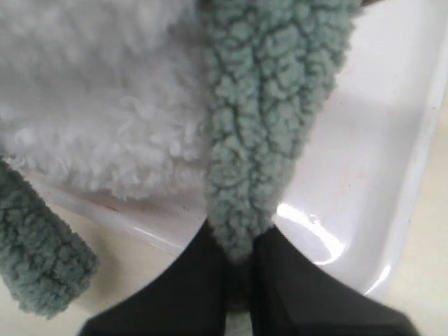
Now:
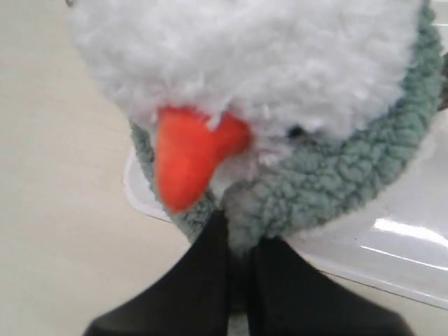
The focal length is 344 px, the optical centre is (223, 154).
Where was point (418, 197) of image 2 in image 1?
[297, 171]
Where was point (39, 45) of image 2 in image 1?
out of view
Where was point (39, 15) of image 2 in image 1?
out of view
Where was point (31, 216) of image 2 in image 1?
out of view
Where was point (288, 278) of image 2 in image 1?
on the gripper
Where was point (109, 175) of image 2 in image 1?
out of view
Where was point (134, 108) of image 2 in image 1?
out of view
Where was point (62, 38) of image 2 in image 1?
out of view
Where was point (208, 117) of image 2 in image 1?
out of view
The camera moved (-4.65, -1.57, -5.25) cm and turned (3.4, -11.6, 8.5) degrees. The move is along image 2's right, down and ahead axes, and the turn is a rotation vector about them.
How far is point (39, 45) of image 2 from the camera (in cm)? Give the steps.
Match in image 1: out of view, so can't triangulate
Depth ≈ 37.6 cm
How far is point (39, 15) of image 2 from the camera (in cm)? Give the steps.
Match in image 1: out of view, so can't triangulate
Depth ≈ 39.3 cm
